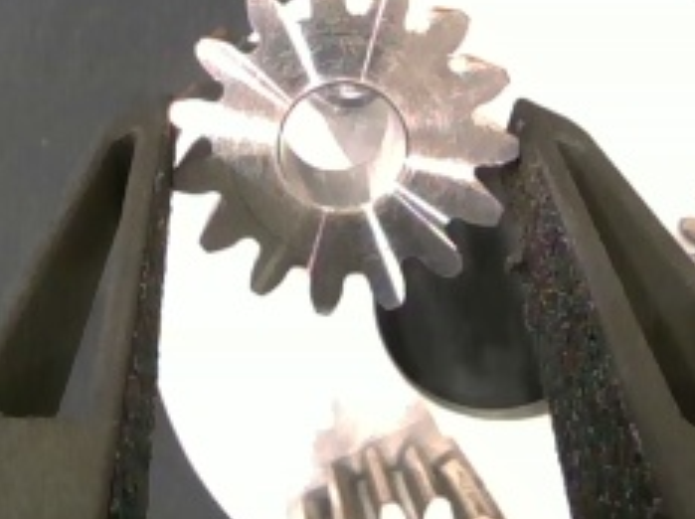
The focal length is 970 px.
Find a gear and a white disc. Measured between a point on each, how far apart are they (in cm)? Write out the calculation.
Gear: pixel (338, 159), depth ≈ 10.9 cm
White disc: pixel (618, 40), depth ≈ 18.3 cm
Offset across the image ≈ 6.4 cm
Depth offset = 18.3 − 10.9 = 7.4 cm
Straight-line distance = √(offset across the image² + depth offset²) = √(6.4² + 7.4²) = 9.8 cm
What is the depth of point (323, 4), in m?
0.108
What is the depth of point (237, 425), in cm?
18.6
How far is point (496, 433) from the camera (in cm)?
18.6
